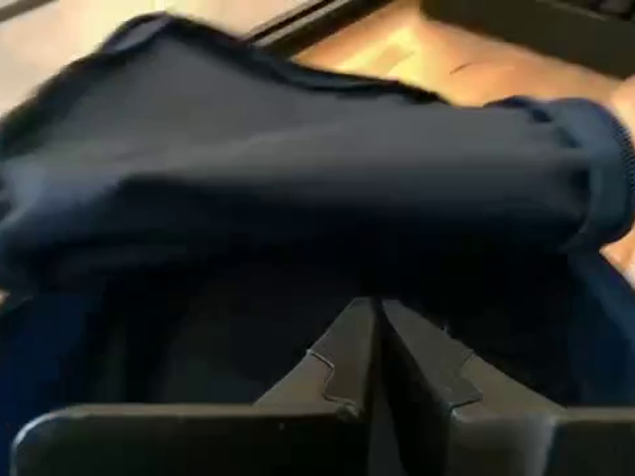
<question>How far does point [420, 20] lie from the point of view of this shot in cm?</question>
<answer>~35.0 centimetres</answer>
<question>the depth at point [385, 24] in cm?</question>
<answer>~34.6 centimetres</answer>
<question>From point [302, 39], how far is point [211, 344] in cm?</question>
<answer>~23.5 centimetres</answer>
